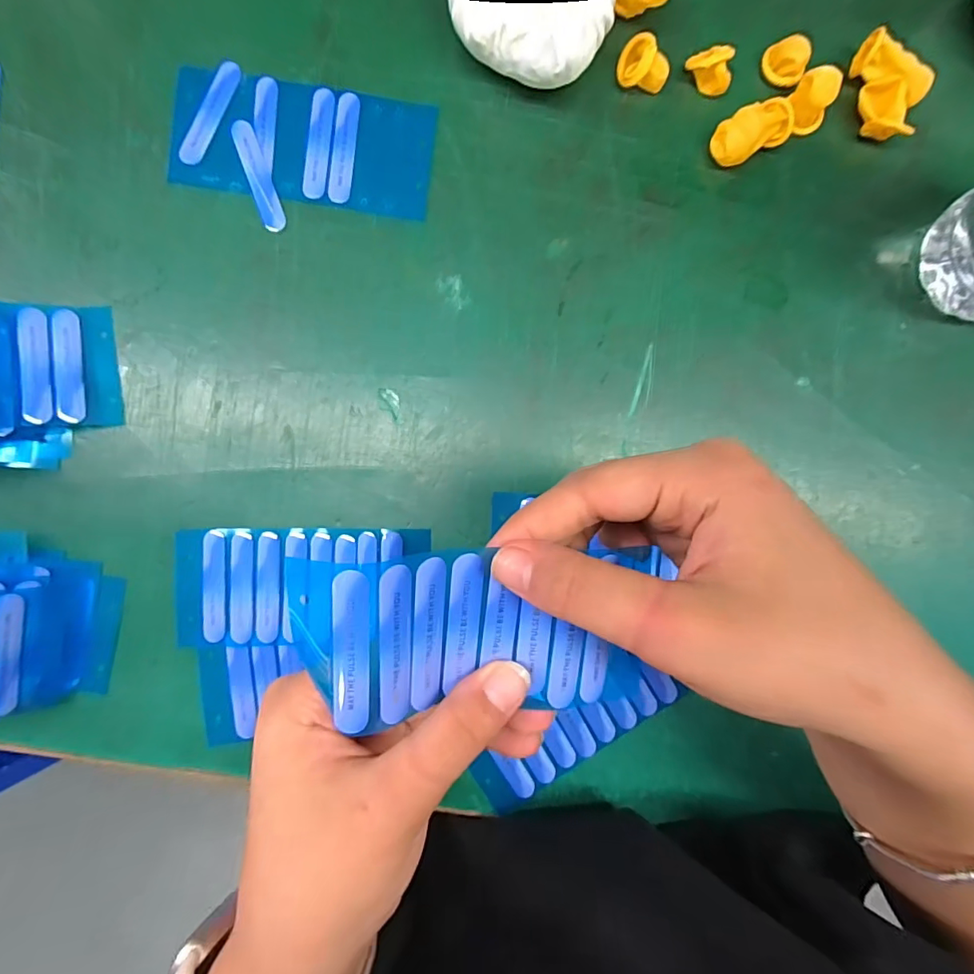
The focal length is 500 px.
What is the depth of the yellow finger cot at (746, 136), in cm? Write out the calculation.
Edge pixels: (708, 151), (793, 110)
Real size: about 4.6 cm
Apparent size = sqrt((793 - 708)^2 + (151 - 110)^2) = 94 px
Depth = focal length * real size / apparent size = 500 * 4.6 / 94 = 24.5 cm
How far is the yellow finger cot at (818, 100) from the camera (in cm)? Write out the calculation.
Edge pixels: (833, 65), (792, 135)
Real size: about 3.9 cm
Apparent size = sqrt((833 - 792)^2 + (135 - 65)^2) = 81 px
Depth = focal length * real size / apparent size = 500 * 3.9 / 81 = 24.1 cm
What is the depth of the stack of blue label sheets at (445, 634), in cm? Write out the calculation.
Edge pixels: (300, 660), (608, 645)
Real size: about 9.7 cm
Apparent size = sqrt((608 - 300)^2 + (660 - 645)^2) = 308 px
Depth = focal length * real size / apparent size = 500 * 9.7 / 308 = 15.7 cm
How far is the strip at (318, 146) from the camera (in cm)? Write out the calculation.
Edge pixels: (171, 128), (429, 185)
Real size: about 12.5 cm
Apparent size = sqrt((429 - 171)^2 + (185 - 128)^2) = 264 px
Depth = focal length * real size / apparent size = 500 * 12.5 / 264 = 23.7 cm
